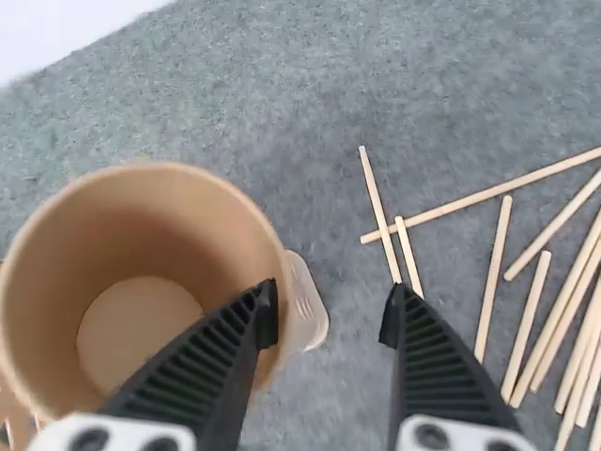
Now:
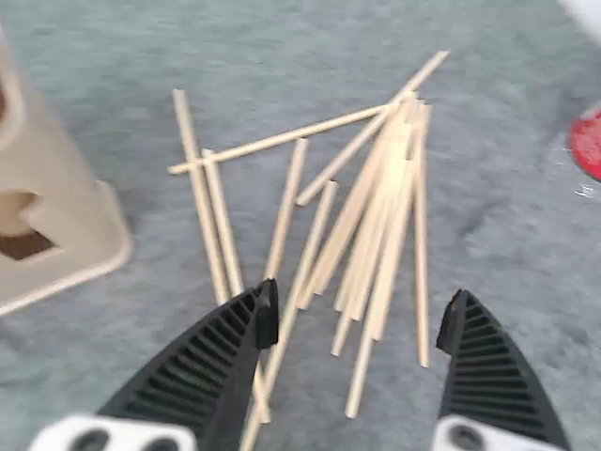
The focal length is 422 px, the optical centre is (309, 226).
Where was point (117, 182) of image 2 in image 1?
[309, 253]
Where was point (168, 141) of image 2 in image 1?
[355, 204]
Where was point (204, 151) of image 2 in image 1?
[394, 216]
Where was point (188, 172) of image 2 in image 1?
[378, 241]
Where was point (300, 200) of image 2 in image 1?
[508, 274]
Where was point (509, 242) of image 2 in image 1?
out of view
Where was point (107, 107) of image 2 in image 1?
[291, 167]
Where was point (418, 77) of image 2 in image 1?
out of view
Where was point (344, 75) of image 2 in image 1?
[562, 98]
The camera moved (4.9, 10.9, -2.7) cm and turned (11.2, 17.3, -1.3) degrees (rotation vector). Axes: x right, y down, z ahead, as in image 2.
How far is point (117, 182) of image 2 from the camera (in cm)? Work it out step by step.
Same point in image 1: (309, 253)
Lens distortion: small
Corrected for the turn = (309, 253) rotated by (-11.2, -17.3, 1.3) degrees = (173, 341)
Parallax in y = 341 - 182 = 159 px
Pixels from centre = 341 - 226 = 115 px
Depth = (focal length * move down - pixels from centre * move ahead) / parallax = (422 * 10.9 - 115 * (-2.7)) / 159 = (4599.8 - (-310.5)) / 159 = 4910.3 / 159 = 30.9 cm
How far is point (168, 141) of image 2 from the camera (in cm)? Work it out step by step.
Same point in image 1: (355, 204)
Lens distortion: small
Corrected for the turn = (355, 204) rotated by (-11.2, -17.3, 1.3) degrees = (225, 287)
Parallax in y = 287 - 141 = 146 px
Pixels from centre = 287 - 226 = 61 px
Depth = (focal length * move down - pixels from centre * move ahead) / parallax = (422 * 10.9 - 61 * (-2.7)) / 146 = (4599.8 - (-164.7)) / 146 = 4764.5 / 146 = 32.6 cm
